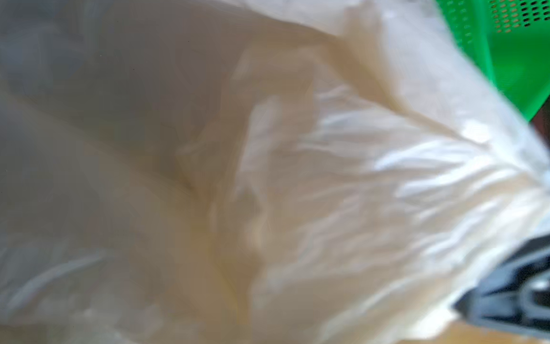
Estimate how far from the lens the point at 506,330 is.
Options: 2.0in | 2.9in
2.9in
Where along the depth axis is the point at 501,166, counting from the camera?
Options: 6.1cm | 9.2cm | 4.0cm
6.1cm
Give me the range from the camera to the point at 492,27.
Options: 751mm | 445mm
445mm
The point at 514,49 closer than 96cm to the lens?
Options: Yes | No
Yes
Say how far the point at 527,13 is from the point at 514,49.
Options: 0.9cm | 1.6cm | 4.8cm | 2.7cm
4.8cm
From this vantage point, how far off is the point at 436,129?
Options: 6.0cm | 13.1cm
6.0cm
